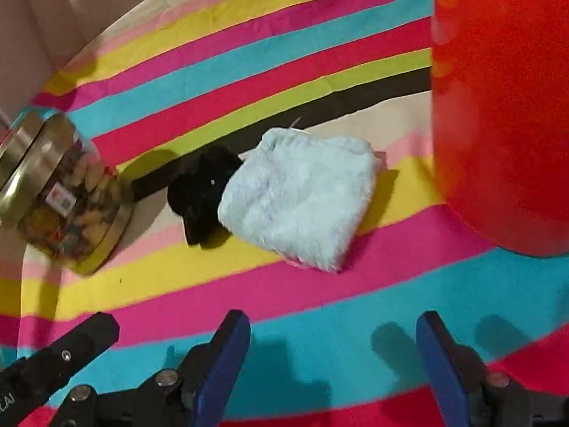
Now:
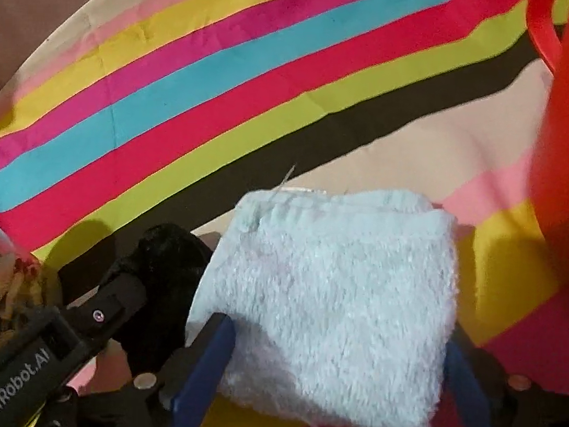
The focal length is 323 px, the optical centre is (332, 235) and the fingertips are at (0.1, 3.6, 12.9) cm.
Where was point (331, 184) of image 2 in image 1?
[322, 133]
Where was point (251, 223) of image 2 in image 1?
[270, 145]
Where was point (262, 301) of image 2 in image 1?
[267, 185]
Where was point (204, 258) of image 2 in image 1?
[240, 165]
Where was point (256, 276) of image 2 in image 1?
[266, 172]
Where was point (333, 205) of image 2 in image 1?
[316, 142]
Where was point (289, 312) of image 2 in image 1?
[279, 193]
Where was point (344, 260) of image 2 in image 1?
[314, 171]
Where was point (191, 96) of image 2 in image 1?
[245, 69]
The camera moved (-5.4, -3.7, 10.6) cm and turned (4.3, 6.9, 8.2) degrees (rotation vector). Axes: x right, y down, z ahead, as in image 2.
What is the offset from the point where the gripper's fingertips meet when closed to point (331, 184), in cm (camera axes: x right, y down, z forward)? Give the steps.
Same point in image 1: (322, 133)
Lens distortion: small
Without the rotation = (322, 133) rotated by (-4.3, -6.9, -8.2) degrees = (271, 163)
Parallax in x = 271 - 331 = -60 px
Pixels from centre = 271 - 332 = -61 px
Depth = (focal length * move right - pixels from centre * move ahead) / parallax = (323 * (-5.4) - (-61) * 10.6) / (-60) = (-1744.2 - (-646.6)) / (-60) = -1097.6 / (-60) = 18.3 cm
Right of the camera = (x - centre x) * depth / focal length = (331 - 332) * 18.3 / 323 = -0.1 cm
Down from the camera = (y - centre y) * depth / focal length = (184 - 235) * 18.3 / 323 = -2.9 cm
Offset = (right, down, depth) - fingertips = (-0.1, -2.9, 18.3) - (0.1, 3.6, 12.9) = (-0.2, -6.5, 5.4) cm
Between the fingers? no
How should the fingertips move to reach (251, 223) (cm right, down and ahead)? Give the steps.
Same point in image 1: (270, 145)
Lens distortion: too large to triangulate
Estimated depth: about 12.8 cm
Right of the camera = (x - centre x) * depth / focal length = (251 - 332) * 12.8 / 323 = -3.2 cm
Down from the camera = (y - centre y) * depth / focal length = (223 - 235) * 12.8 / 323 = -0.5 cm
Offset = (right, down, depth) - fingertips = (-3.2, -0.5, 12.8) - (0.1, 3.6, 12.9) = (-3.3, -4.1, -0.1) cm
Between the fingers? no
